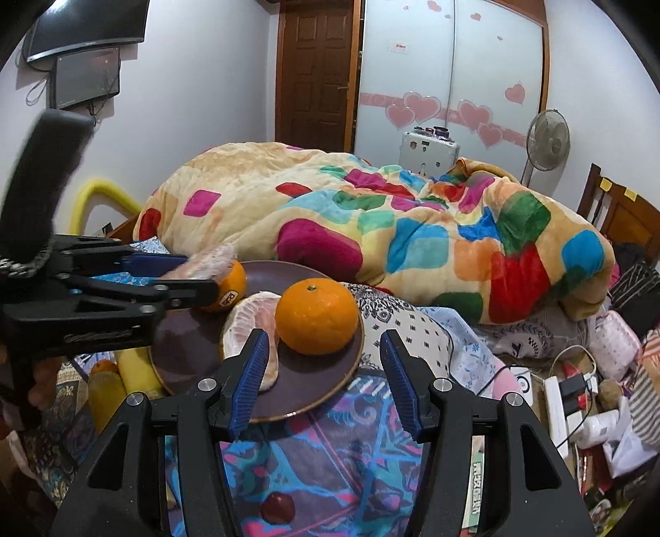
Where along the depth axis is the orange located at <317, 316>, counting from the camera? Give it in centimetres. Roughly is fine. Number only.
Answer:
18
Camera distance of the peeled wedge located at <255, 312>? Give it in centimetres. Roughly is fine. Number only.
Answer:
21
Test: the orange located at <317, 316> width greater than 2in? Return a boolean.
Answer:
true
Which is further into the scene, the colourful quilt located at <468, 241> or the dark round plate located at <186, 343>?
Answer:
colourful quilt
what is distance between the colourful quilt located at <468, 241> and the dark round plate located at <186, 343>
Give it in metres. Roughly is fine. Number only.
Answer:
0.51
